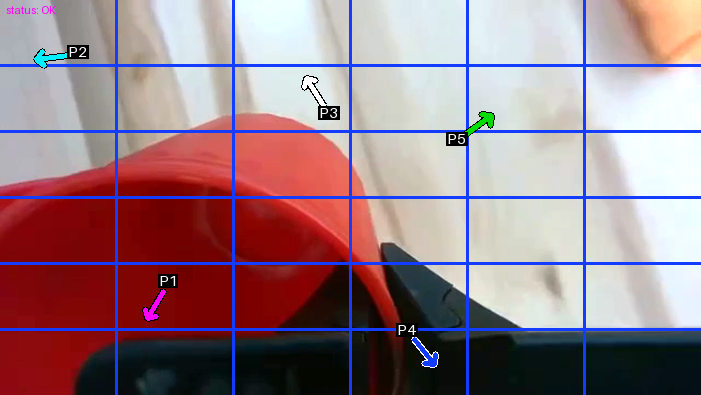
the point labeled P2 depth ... 185 millimetres
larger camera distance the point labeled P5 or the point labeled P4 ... the point labeled P5
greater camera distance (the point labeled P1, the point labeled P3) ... the point labeled P3
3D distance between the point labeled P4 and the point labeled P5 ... 164 millimetres
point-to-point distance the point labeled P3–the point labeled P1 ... 151 millimetres
